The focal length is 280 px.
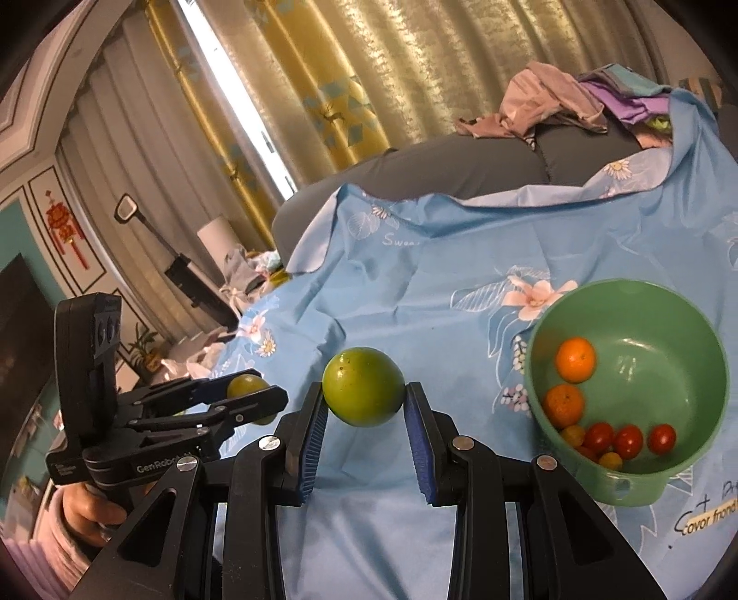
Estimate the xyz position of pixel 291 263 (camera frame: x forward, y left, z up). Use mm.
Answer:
(789, 220, 152)

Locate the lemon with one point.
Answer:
[247,387]

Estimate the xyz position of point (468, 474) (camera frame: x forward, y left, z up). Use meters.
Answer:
(0.064, -0.027, -0.042)

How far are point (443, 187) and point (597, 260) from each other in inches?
14.80

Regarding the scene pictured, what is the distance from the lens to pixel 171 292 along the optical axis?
1.74 meters

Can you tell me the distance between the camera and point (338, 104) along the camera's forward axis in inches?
33.69

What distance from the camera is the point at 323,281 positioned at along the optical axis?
0.65 metres

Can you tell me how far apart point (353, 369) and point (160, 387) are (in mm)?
185

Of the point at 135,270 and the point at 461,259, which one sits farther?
the point at 135,270

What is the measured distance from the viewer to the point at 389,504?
0.20 metres

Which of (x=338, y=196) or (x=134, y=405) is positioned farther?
(x=338, y=196)

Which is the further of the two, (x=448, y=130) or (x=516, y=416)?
(x=448, y=130)

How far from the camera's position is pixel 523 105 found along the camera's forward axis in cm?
42.8

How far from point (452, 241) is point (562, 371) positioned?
404 millimetres

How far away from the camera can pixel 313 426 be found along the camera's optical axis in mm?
92

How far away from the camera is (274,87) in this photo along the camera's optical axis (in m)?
0.83

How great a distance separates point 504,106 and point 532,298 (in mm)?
502

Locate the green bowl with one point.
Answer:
[642,369]

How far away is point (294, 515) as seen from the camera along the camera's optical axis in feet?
0.75
